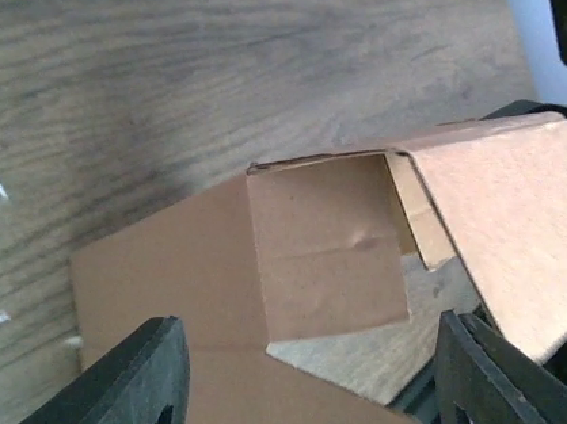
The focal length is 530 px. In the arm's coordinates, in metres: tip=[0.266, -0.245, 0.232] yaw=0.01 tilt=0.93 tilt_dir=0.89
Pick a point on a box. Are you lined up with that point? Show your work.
Box: pixel (286, 252)
Going straight down, the gripper lands at: (15, 302)
Offset right in the picture: about 0.025 m
Offset up in the picture: about 0.019 m
Picture right, in the arm's axes = (cos(yaw), sin(yaw)) = (cos(0.01), sin(0.01)) = (1.000, 0.010)
Picture up, in the arm's axes = (-sin(yaw), cos(yaw)) = (-0.010, 1.000)
Move = offset right * picture right + offset up * picture up = 0.025 * (1.000, 0.010) + 0.019 * (-0.010, 1.000) = (0.025, 0.019) m
Target = tip + move = (0.266, -0.245) + (0.025, 0.019) = (0.291, -0.226) m
Distance to move = sqrt(0.025^2 + 0.019^2) = 0.031 m
Lined up (within 0.02 m)? 0.031 >= 0.02, so no
